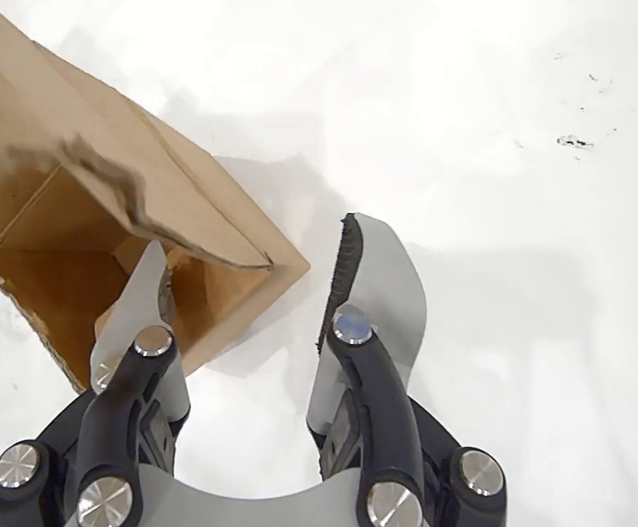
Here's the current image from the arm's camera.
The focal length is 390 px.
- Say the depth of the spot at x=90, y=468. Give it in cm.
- 5.9 centimetres
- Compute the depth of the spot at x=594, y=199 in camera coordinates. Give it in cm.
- 16.1 centimetres
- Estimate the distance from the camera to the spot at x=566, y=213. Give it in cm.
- 16.3 centimetres
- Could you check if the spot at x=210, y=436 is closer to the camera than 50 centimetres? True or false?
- true
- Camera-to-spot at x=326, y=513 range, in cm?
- 6.0 centimetres
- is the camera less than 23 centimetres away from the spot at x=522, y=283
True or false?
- true
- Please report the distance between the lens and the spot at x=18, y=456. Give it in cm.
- 6.5 centimetres
